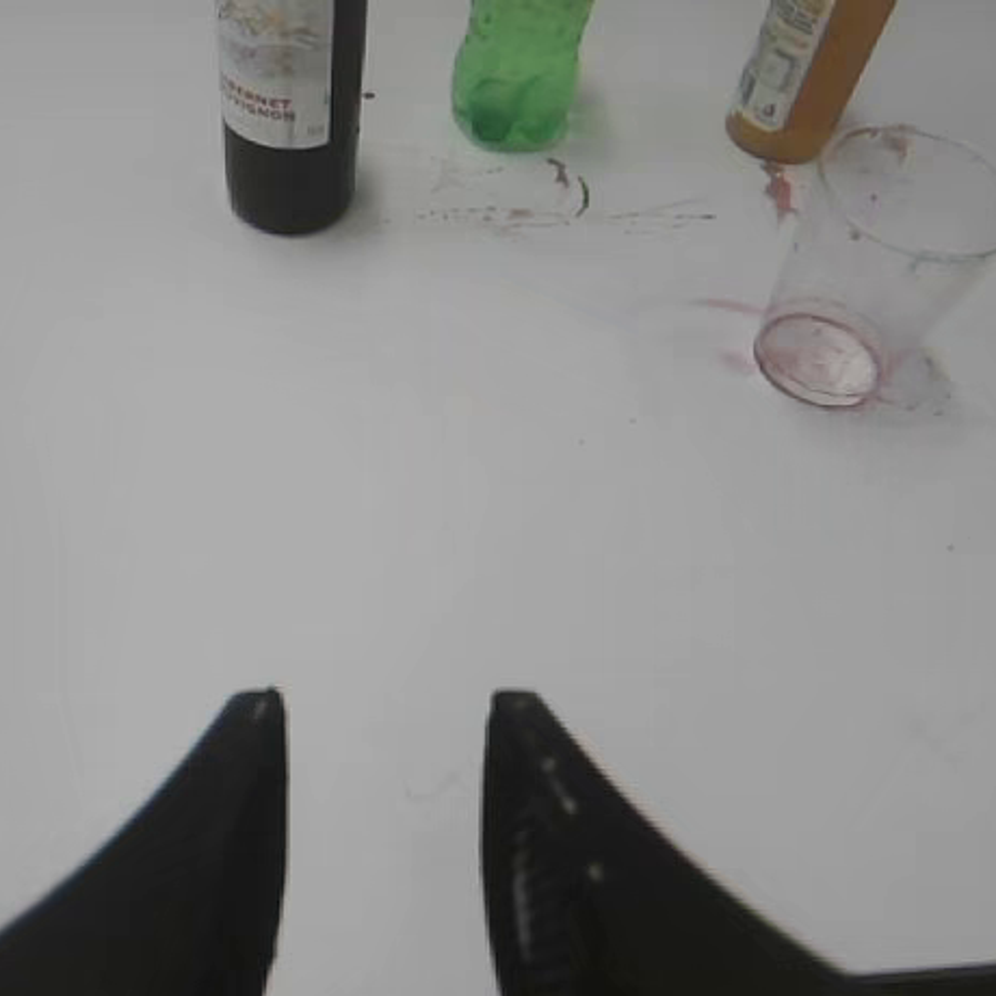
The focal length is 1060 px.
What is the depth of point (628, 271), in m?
0.507
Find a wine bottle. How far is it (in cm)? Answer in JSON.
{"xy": [295, 109], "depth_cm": 44.3}
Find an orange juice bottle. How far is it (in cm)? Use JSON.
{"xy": [800, 76], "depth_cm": 52.8}
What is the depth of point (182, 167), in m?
0.534
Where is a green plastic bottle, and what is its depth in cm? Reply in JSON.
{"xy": [520, 76], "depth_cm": 52.1}
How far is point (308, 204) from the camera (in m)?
0.488
